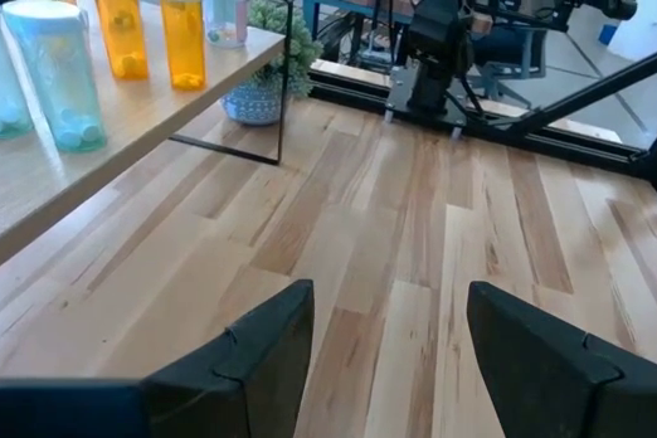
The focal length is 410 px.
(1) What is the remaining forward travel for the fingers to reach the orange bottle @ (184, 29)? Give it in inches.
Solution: 7.1 in
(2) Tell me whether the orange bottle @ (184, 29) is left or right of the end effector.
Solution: Left
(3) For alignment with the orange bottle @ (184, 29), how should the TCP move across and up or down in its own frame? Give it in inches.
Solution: Left: 4.8 in, up: 3.4 in
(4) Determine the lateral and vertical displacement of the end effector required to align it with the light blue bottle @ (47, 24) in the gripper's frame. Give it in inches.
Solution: Left: 5.5 in, up: 3.1 in
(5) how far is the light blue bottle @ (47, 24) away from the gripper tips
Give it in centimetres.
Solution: 18.4 cm
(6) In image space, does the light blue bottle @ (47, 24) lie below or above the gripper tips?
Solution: Above
